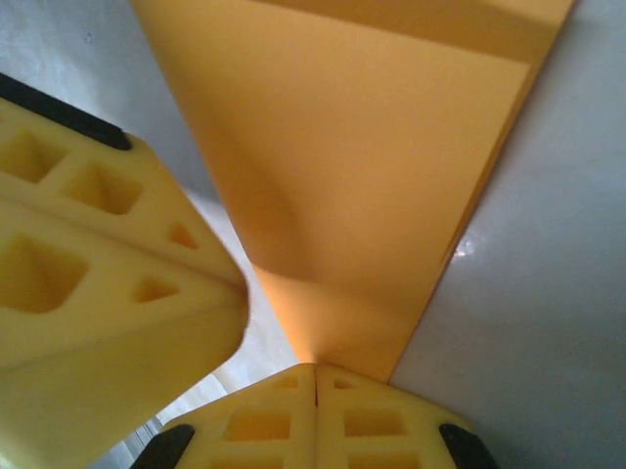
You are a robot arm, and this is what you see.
> Looking from the camera, how much further away is pixel 186,134 than pixel 328,241, in centimeters? Roughly is fine. Reply in plain English.
I'd say 3 cm.
> Where along the depth axis is pixel 444,299, counting from the camera, in centimeters? Roughly is fine. Reply in plain English.
6 cm, roughly.
> How far is pixel 28,331 from where the picture was taken, in centimeters? Roughly is fine. Reply in plain English.
Pixel 28,331 sits about 4 cm away.
> Distance of pixel 2,383 from the lens, in centimeters? Roughly is fine. Reply in plain English.
Roughly 4 cm from the viewpoint.
> How far into the scene is pixel 210,397, counting from the camera, in centimeters? Roughly is fine. Reply in plain English.
It's roughly 14 cm from the lens.
> What's the camera's distance to pixel 606,167, in centimeters? Roughly is fine. Reply in plain English.
Approximately 4 cm.
> How far would I have to move to get from pixel 210,397 to pixel 2,383 in a straight line, in centimeters? Roughly is fine. Reply in plain English.
Around 11 cm, point to point.
